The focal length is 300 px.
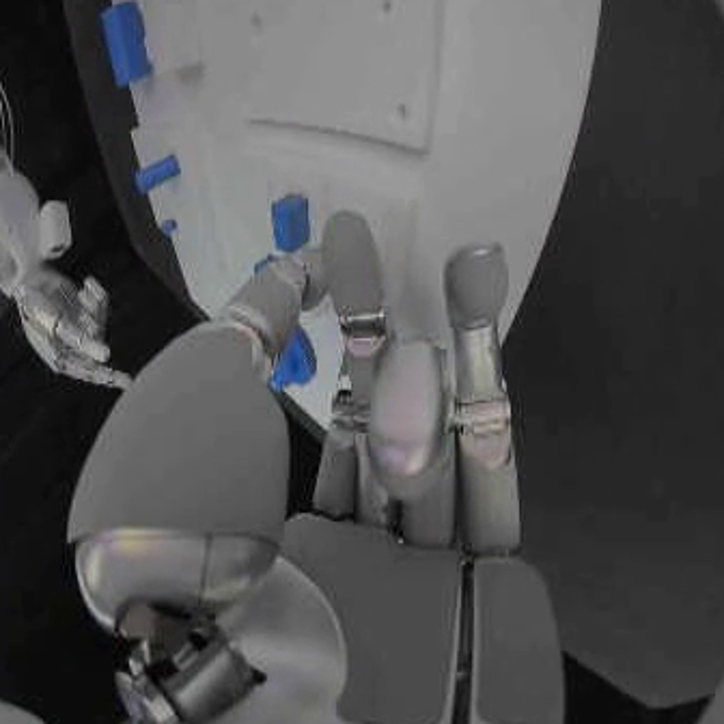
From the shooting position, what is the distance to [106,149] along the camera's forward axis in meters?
0.274

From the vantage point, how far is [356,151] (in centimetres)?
11.9

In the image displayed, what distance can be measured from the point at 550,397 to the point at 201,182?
0.825 ft

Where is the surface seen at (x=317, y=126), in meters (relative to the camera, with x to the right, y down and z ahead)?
(-0.017, -0.085, 0.115)

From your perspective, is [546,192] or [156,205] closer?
[546,192]

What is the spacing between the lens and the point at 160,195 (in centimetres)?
22.8

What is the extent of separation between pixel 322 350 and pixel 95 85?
40.8 cm

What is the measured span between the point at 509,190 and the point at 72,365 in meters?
0.420

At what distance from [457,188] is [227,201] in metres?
0.162

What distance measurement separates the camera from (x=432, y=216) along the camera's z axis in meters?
0.118

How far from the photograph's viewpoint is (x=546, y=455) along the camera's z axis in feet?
0.481

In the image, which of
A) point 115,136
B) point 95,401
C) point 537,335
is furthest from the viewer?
point 95,401

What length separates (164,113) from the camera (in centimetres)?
17.2

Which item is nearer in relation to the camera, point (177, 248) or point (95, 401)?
point (177, 248)

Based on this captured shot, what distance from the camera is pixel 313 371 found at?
8.94 inches

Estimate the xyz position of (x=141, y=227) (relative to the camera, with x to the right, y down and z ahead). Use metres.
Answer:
(-0.319, -0.161, 0.332)

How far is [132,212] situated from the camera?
326 millimetres

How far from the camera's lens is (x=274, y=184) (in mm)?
150

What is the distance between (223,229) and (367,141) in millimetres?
149

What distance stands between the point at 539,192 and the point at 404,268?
6.4cm

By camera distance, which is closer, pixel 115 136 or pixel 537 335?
pixel 537 335

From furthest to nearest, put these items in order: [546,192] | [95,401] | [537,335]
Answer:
[95,401] > [537,335] > [546,192]

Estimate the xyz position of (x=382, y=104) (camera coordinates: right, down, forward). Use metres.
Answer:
(0.011, -0.079, 0.097)
